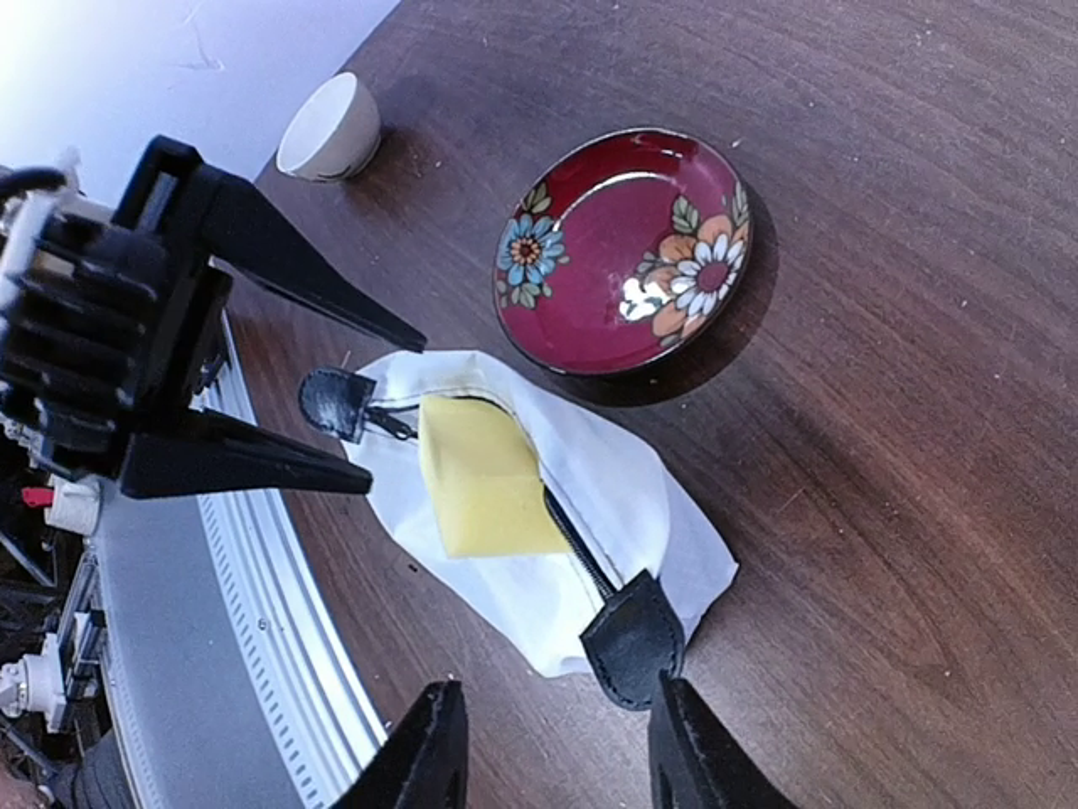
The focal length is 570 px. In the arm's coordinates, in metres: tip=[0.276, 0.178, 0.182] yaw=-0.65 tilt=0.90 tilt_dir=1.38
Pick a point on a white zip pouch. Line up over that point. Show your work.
White zip pouch: pixel (627, 518)
Where the gripper would land: (745, 637)
Error right in the picture ≈ -0.014 m
Error up in the picture ≈ 0.045 m
Picture right, in the arm's axes = (cos(yaw), sin(yaw)) = (cos(-0.65), sin(-0.65)) = (0.796, -0.605)
Picture up, in the arm's axes = (-sin(yaw), cos(yaw)) = (0.605, 0.796)
Move = error right × picture right + error up × picture up = -0.014 × (0.796, -0.605) + 0.045 × (0.605, 0.796) = (0.016, 0.044) m
New position = tip + move = (0.276, 0.178) + (0.016, 0.044) = (0.292, 0.222) m
Distance to move = √(0.016² + 0.044²) = 0.047 m
Lined up to begin with (within 0.02 m)? 0.047 ≥ 0.02, so no
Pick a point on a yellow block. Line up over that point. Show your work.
Yellow block: pixel (477, 459)
Where the gripper would land: (745, 637)
Error right in the picture ≈ -0.061 m
Error up in the picture ≈ 0.068 m
Picture right, in the arm's axes = (cos(yaw), sin(yaw)) = (cos(-0.65), sin(-0.65)) = (0.796, -0.605)
Picture up, in the arm's axes = (-sin(yaw), cos(yaw)) = (0.605, 0.796)
Move = error right × picture right + error up × picture up = -0.061 × (0.796, -0.605) + 0.068 × (0.605, 0.796) = (-0.007, 0.091) m
New position = tip + move = (0.276, 0.178) + (-0.007, 0.091) = (0.269, 0.269) m
Distance to move = √((-0.007)² + 0.091²) = 0.091 m
Lined up to begin with (within 0.02 m)? 0.091 ≥ 0.02, so no
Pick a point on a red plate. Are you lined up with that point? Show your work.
Red plate: pixel (624, 251)
Where the gripper would land: (745, 637)
Error right in the picture ≈ -0.042 m
Error up in the picture ≈ 0.207 m
Picture right, in the arm's axes = (cos(yaw), sin(yaw)) = (cos(-0.65), sin(-0.65)) = (0.796, -0.605)
Picture up, in the arm's axes = (-sin(yaw), cos(yaw)) = (0.605, 0.796)
Move = error right × picture right + error up × picture up = -0.042 × (0.796, -0.605) + 0.207 × (0.605, 0.796) = (0.092, 0.190) m
New position = tip + move = (0.276, 0.178) + (0.092, 0.190) = (0.368, 0.368) m
Distance to move = √(0.092² + 0.190²) = 0.211 m
Lined up (within 0.02 m)? 0.211 ≥ 0.02, so no
